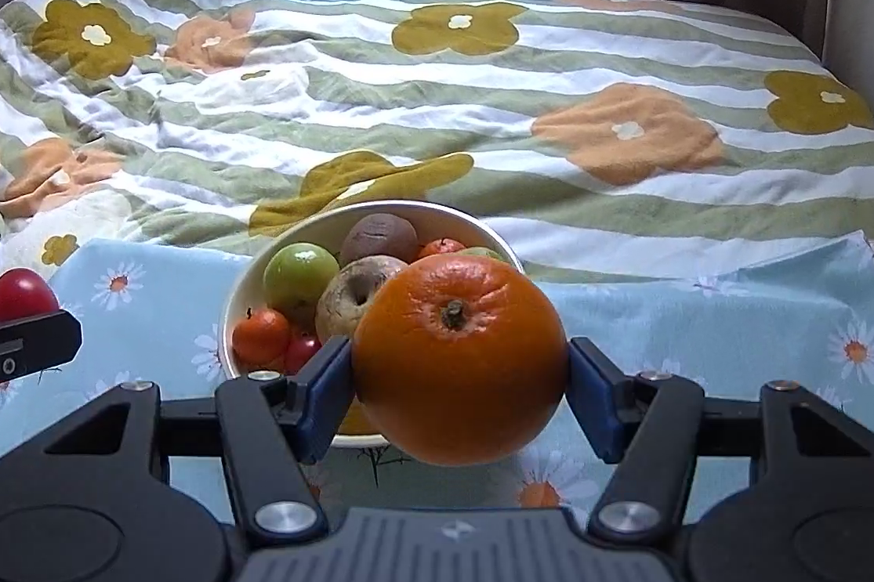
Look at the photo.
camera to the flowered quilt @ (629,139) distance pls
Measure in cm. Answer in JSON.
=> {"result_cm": 82.8}
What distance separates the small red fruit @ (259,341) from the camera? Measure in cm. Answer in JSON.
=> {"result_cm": 33.4}
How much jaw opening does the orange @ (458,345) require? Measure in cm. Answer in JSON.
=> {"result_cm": 4.7}
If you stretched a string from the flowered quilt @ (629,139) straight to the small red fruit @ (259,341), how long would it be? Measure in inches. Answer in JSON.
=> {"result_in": 25.4}
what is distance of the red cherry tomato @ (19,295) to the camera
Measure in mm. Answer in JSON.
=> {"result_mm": 161}
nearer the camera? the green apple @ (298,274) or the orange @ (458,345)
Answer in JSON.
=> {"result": "orange"}
